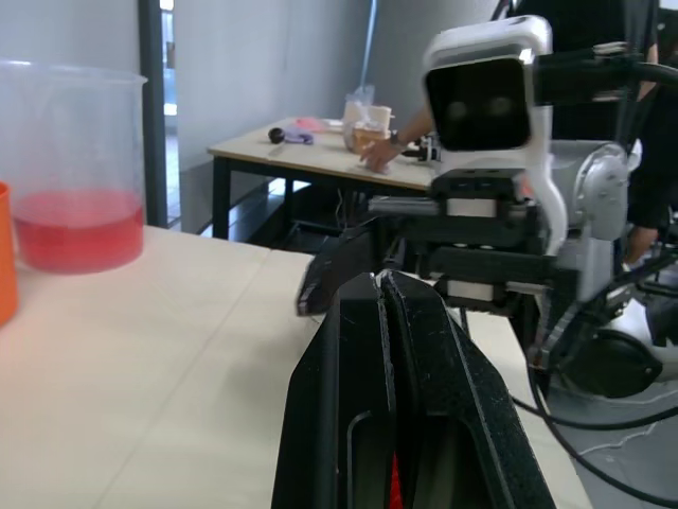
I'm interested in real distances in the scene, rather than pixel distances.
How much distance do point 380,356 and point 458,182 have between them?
0.402 feet

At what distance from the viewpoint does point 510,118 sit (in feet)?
0.53

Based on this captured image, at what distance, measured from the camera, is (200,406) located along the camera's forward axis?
1.279 ft

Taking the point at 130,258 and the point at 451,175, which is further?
the point at 130,258

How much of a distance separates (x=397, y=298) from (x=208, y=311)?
496 mm

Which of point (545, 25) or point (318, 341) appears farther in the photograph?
point (545, 25)

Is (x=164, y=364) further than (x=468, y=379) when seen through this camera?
Yes

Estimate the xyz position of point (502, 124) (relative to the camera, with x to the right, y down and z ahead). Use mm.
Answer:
(61, -51, 163)

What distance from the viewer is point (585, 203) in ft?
0.82

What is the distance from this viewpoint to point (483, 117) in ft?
0.54

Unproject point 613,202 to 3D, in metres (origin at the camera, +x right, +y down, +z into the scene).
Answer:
(0.161, -0.032, 0.253)

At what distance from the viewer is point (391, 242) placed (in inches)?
7.29

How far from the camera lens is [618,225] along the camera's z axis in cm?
26.3

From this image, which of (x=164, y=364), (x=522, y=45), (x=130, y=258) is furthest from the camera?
(x=130, y=258)

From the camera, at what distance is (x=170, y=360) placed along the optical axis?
441mm

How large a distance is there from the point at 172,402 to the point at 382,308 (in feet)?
1.23

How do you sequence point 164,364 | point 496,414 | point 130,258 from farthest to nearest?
1. point 130,258
2. point 164,364
3. point 496,414

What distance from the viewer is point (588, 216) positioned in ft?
0.84

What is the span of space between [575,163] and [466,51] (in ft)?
0.40

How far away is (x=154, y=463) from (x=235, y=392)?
97 millimetres

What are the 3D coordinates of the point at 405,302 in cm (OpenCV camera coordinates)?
(1.1, 0.9, 7.7)

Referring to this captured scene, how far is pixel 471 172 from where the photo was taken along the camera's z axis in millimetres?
175

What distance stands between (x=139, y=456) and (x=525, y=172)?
1.139 feet
